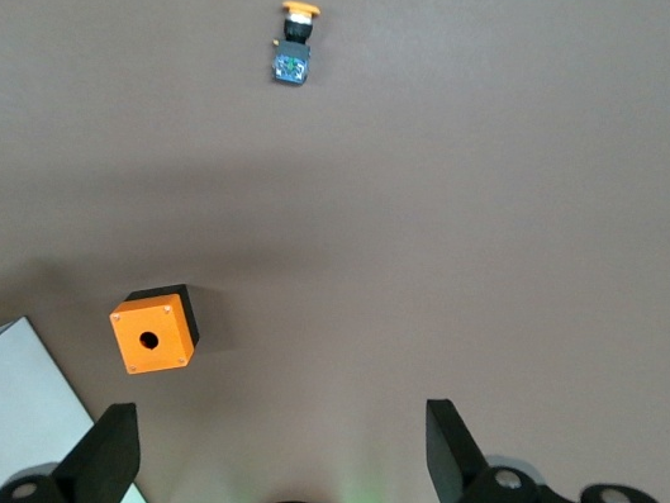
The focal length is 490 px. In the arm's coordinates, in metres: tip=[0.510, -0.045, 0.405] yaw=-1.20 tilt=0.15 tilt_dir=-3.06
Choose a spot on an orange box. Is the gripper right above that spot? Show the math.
Orange box: pixel (152, 323)
Spot straight below the gripper: (317, 189)
Offset right in the picture ≈ -0.182 m
Offset up in the picture ≈ -0.139 m
Picture right, in the arm's axes = (cos(yaw), sin(yaw)) = (cos(-1.20), sin(-1.20)) = (0.362, -0.932)
Picture up, in the arm's axes = (-sin(yaw), cos(yaw)) = (0.932, 0.362)
Move = offset right * picture right + offset up * picture up = -0.182 * (0.362, -0.932) + (-0.139) * (0.932, 0.362) = (-0.195, 0.119) m
Target = tip + move = (0.510, -0.045) + (-0.195, 0.119) = (0.315, 0.074) m
Length of the move = sqrt((-0.195)^2 + 0.119^2) = 0.228 m
Lined up (within 0.02 m)? 0.228 >= 0.02, so no
